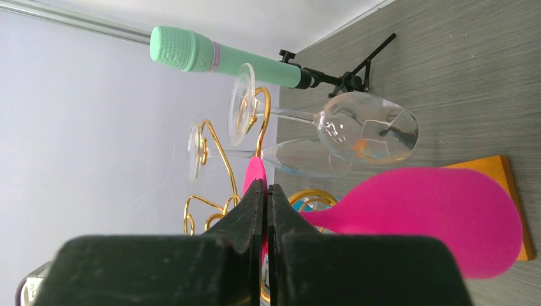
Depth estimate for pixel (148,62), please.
Around 771 mm.
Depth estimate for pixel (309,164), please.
Around 365 mm.
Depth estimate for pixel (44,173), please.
Around 666 mm.
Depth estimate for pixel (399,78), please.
Around 483 mm.
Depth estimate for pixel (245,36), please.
Around 733 mm.
